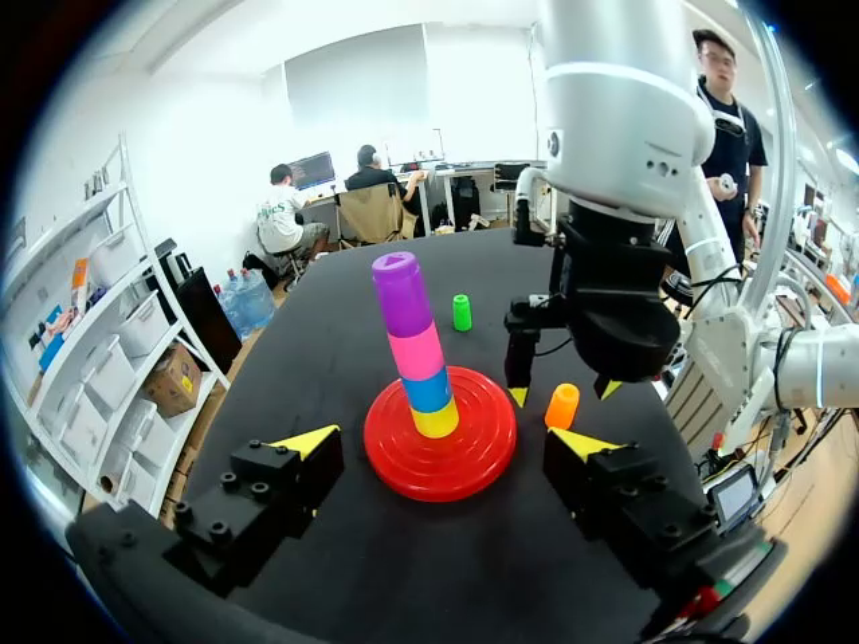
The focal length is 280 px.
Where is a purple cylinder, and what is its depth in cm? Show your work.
Position in the image: (397, 281)
Endpoints: (391, 254), (413, 336)
Size in pixels = √((413 - 391)² + (336 - 254)²) = 85 px
True size ≈ 6.0 cm
Distance = focal length × true size / size in pixels = 280 × 6.0 / 85 = 19.8 cm
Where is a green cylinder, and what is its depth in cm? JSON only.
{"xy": [461, 301], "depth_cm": 42.3}
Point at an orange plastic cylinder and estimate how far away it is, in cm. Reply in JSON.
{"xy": [565, 399], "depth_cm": 25.9}
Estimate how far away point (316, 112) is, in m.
2.319
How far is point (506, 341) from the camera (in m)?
0.418
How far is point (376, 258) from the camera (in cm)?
75.4
